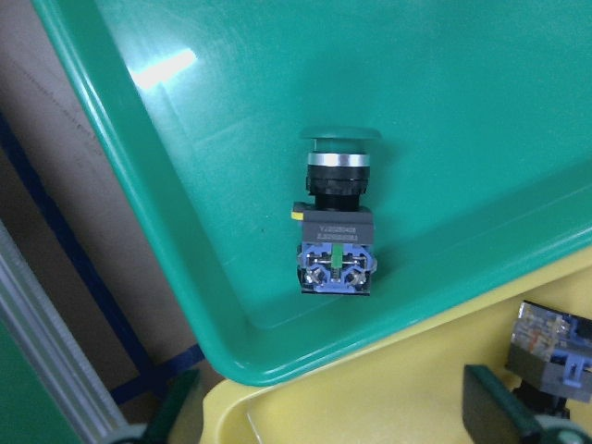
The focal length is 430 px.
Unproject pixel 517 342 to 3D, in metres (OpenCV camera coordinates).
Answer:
(0.116, 0.064, 0.227)

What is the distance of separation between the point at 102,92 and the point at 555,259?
0.226 metres

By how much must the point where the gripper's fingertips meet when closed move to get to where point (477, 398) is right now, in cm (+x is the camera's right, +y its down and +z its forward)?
(4.4, -0.3, -2.7)

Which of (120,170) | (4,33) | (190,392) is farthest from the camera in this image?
(4,33)

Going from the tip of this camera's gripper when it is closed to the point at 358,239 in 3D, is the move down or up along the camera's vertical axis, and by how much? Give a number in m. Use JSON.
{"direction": "up", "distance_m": 0.050}

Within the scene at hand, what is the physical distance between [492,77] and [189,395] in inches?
7.99

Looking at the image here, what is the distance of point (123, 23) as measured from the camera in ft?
0.709

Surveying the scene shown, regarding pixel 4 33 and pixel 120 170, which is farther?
pixel 4 33

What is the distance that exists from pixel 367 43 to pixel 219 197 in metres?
0.109

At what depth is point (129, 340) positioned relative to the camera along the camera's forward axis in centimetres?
23.9

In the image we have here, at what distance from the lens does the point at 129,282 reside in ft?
0.774

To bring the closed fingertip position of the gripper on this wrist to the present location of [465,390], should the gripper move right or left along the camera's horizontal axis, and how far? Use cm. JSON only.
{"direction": "right", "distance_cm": 4.4}

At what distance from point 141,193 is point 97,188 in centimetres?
4.5

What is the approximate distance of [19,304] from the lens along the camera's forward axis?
0.176 meters

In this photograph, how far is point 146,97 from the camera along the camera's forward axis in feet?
0.721

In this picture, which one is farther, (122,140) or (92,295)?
(92,295)

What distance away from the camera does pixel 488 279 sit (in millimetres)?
205

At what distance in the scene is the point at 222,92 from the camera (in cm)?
21.9

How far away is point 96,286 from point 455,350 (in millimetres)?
201

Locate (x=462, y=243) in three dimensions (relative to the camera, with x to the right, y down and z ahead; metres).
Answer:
(0.086, 0.011, 0.225)

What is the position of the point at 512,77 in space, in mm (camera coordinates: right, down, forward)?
(109, -74, 219)

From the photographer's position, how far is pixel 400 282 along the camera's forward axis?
0.730 ft

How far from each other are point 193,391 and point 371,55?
174mm

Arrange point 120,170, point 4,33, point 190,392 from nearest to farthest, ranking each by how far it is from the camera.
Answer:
point 190,392, point 120,170, point 4,33

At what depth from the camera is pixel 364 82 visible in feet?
0.717

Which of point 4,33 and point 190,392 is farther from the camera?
point 4,33

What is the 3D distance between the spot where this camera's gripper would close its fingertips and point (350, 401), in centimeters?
9.5
